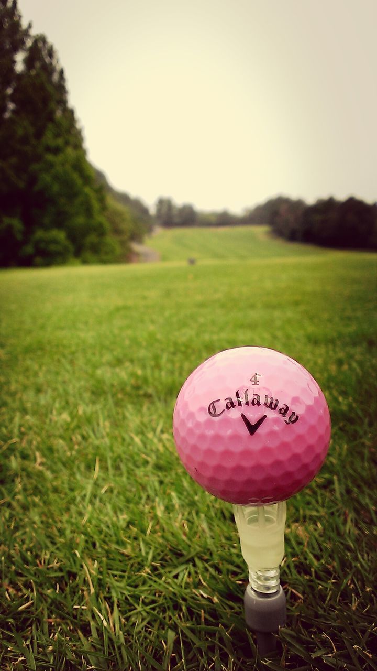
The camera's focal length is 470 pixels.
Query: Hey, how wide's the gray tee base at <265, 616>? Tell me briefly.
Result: Around 0.011 meters across.
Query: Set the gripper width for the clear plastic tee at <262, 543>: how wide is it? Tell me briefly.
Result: I'd estimate 0.012 meters.
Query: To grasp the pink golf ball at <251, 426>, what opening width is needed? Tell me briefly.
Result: It's about 0.043 meters across.
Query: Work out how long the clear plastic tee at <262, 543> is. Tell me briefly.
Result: close to 0.024 meters
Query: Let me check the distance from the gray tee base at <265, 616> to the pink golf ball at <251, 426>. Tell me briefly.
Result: approx 0.053 meters
